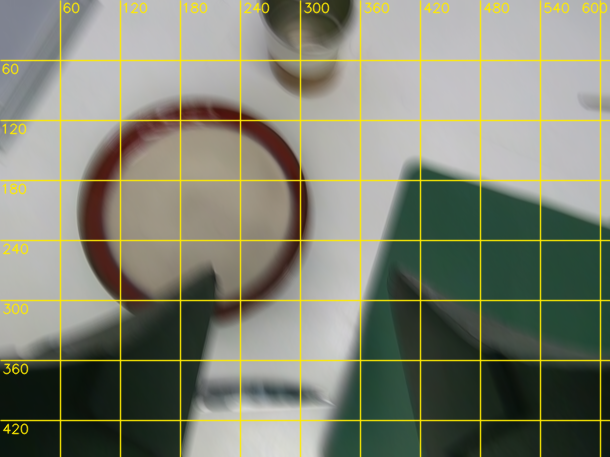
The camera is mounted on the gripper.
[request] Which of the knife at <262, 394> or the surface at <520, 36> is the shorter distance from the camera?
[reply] the knife at <262, 394>
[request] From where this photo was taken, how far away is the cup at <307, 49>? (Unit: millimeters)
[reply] 294 millimetres
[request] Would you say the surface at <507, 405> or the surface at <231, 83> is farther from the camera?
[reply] the surface at <231, 83>
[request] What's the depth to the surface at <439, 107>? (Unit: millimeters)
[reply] 376 millimetres
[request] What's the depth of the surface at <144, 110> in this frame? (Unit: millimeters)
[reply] 366 millimetres
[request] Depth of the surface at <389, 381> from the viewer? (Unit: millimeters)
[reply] 331 millimetres
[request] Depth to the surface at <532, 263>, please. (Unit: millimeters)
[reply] 352 millimetres
